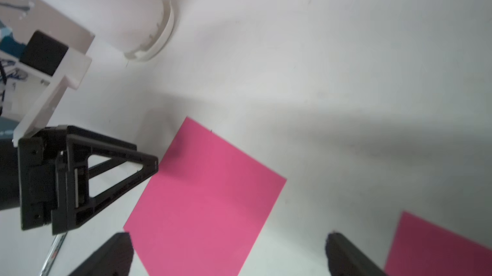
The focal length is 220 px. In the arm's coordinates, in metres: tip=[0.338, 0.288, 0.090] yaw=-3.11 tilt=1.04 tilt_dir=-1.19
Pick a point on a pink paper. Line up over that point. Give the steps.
Pink paper: at (193, 225)
Going straight down, the gripper lands at: (287, 243)
Gap right in the picture ~ -0.090 m
Gap up in the picture ~ 0.013 m
Picture right, in the arm's axes = (cos(yaw), sin(yaw)) = (cos(-3.11), sin(-3.11)) = (-1.000, -0.032)
Picture up, in the arm's axes = (-sin(yaw), cos(yaw)) = (0.032, -1.000)
Move = gap right * picture right + gap up * picture up = -0.090 * (-1.000, -0.032) + 0.013 * (0.032, -1.000) = (0.090, -0.010) m
Goal = tip + move = (0.338, 0.288) + (0.090, -0.010) = (0.428, 0.278) m
Distance to move = sqrt(0.090**2 + (-0.010)**2) = 0.091 m
Lined up already (within 0.02 m)? 0.091 >= 0.02, so no
